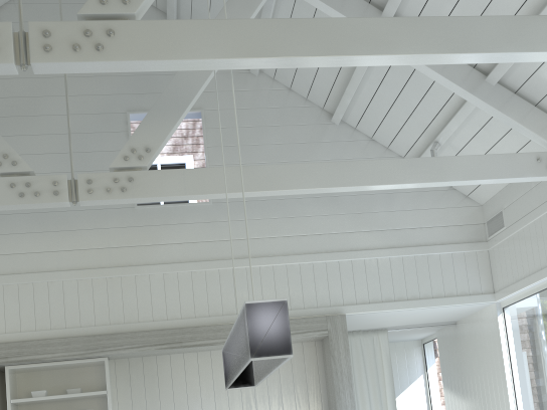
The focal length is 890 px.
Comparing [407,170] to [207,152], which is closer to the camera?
[407,170]

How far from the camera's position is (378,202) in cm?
929

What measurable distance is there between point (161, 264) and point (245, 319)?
474 centimetres

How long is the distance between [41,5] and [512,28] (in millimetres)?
6001

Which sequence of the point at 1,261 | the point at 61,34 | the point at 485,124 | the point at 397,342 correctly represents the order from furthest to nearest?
the point at 397,342, the point at 1,261, the point at 485,124, the point at 61,34

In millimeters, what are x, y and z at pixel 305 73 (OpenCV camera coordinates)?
(325, -1292, 9043)

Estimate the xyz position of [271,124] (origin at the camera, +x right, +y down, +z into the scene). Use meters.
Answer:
(-0.01, -0.83, 9.39)

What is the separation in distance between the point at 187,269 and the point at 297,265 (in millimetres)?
1098

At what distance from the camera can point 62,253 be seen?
8.77 metres

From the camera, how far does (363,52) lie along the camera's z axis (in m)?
4.60

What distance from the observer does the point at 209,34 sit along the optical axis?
14.8 feet

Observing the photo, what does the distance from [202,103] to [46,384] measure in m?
3.24

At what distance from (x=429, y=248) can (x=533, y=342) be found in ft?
4.89

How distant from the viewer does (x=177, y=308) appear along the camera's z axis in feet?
28.7

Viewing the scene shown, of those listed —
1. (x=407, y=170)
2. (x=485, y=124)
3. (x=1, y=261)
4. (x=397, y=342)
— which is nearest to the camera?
(x=407, y=170)

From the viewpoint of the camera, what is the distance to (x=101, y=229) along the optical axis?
888 centimetres

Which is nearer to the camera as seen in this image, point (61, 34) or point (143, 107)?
point (61, 34)

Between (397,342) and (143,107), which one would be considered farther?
(397,342)

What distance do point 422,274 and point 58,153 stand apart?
151 inches

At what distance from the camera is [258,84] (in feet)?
31.1

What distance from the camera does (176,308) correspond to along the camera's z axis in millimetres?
8749

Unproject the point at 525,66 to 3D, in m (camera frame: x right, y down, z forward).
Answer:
(1.96, -1.07, 6.92)

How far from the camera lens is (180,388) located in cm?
888
